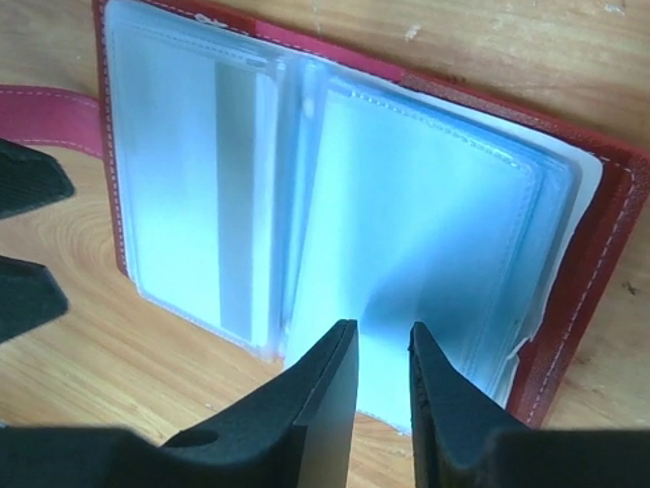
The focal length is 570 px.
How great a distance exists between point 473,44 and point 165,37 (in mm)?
83

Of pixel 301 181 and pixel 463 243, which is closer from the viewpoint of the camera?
pixel 463 243

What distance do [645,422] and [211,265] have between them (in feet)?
0.424

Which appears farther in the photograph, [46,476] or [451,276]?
[451,276]

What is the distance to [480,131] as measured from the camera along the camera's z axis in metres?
0.120

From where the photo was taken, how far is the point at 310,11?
139 mm

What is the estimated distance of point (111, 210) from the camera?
0.215 meters

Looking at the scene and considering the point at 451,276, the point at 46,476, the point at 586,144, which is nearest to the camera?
the point at 46,476

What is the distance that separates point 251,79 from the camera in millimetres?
144

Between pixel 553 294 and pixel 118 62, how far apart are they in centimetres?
13.4

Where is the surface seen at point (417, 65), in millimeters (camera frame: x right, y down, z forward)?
(21, -41, 129)

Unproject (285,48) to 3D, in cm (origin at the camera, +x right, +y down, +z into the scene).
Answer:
(-0.9, -4.8, 14.2)

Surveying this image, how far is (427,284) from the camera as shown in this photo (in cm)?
13.9

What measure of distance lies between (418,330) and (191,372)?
130 millimetres

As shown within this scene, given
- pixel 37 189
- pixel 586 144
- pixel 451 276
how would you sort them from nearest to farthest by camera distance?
1. pixel 586 144
2. pixel 451 276
3. pixel 37 189

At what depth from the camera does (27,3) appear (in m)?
0.198

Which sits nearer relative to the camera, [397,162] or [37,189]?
[397,162]

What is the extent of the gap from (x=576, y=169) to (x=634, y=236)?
2.1 cm

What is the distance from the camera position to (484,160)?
11.9 cm

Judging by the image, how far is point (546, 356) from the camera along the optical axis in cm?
13.4

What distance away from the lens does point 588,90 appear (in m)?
0.109

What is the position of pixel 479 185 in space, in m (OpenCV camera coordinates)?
(0.034, -0.013, 0.122)

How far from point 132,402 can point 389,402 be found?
6.06 inches
